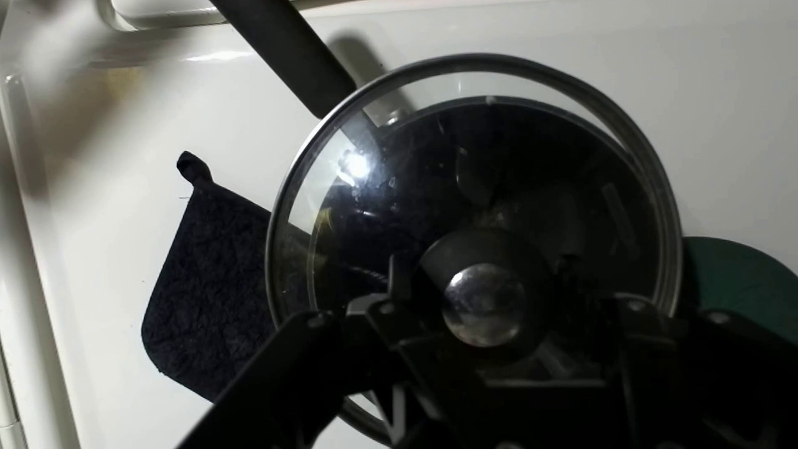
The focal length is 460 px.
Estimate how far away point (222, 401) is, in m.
0.090
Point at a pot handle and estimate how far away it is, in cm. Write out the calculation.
Location: (267, 20)
Edge pixels: (265, 61), (307, 23)
Span in the image = sqrt((307 - 265)^2 + (61 - 23)^2) = 57 px
True span ≈ 2.6 cm
Distance = focal length * true span / span in the image = 460 * 2.6 / 57 = 21.0 cm
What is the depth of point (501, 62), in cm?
19.8
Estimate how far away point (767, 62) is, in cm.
31.7
